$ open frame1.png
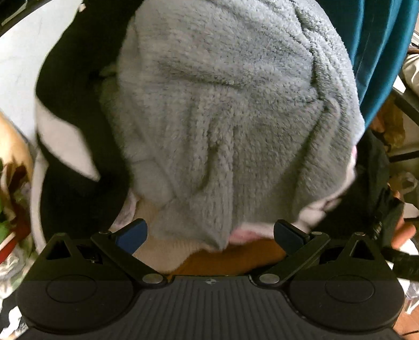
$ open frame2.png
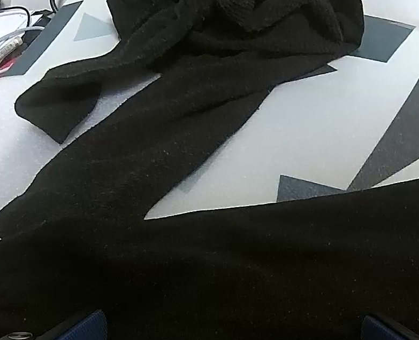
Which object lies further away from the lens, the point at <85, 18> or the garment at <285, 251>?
the point at <85, 18>
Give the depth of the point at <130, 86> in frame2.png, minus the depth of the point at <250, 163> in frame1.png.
9.7cm
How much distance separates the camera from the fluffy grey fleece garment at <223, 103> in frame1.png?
approx. 16.8cm
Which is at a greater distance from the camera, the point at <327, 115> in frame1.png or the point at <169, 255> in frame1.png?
the point at <169, 255> in frame1.png
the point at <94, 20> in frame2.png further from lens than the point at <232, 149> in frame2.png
yes
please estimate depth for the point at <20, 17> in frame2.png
approx. 42.9cm
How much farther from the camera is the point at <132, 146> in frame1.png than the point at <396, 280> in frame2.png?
2.4cm
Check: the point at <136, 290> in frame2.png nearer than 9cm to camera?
no
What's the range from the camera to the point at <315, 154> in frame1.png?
approx. 16.4cm
